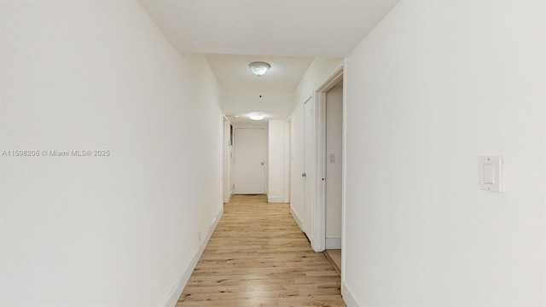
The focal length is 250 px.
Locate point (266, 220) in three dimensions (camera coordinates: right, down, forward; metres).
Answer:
(-0.11, 1.19, 4.37)

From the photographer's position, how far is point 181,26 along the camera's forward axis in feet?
5.15

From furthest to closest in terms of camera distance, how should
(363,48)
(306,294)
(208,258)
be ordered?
(208,258) > (306,294) > (363,48)

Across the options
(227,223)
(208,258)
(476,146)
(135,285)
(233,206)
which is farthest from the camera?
(233,206)

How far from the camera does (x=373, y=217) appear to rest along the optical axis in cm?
161

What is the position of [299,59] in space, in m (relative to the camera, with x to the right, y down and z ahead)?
(0.32, -1.16, 3.03)

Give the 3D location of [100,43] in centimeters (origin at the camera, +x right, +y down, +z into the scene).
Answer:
(-72, -46, 103)

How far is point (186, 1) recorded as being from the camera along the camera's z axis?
129 cm

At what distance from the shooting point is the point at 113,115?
44.9 inches

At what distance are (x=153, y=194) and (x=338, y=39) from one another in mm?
1633

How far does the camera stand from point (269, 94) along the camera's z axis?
15.0ft

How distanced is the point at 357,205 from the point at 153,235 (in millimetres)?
1435

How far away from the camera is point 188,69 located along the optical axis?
2.27 meters

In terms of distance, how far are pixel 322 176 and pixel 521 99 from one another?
7.79 feet

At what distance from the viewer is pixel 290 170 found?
516cm

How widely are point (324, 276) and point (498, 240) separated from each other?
191cm

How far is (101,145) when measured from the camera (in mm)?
1062

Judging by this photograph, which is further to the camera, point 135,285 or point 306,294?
point 306,294

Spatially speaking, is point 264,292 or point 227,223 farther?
point 227,223

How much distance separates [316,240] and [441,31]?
2.57 meters

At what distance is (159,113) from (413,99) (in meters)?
1.52

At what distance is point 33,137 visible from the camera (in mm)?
771
